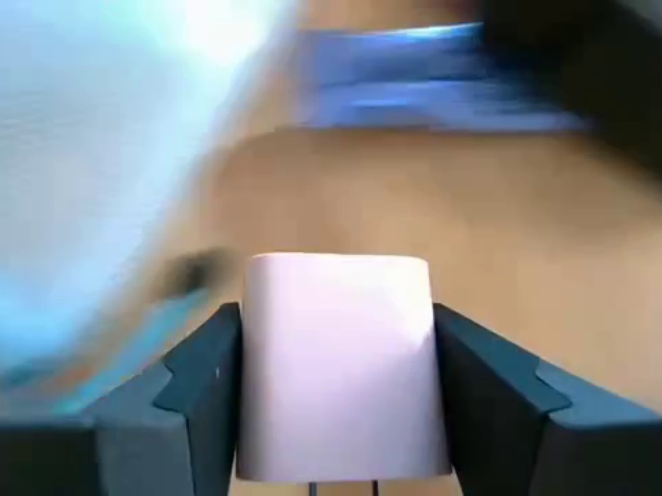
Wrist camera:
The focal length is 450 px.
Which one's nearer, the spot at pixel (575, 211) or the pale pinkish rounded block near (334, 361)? The pale pinkish rounded block near (334, 361).
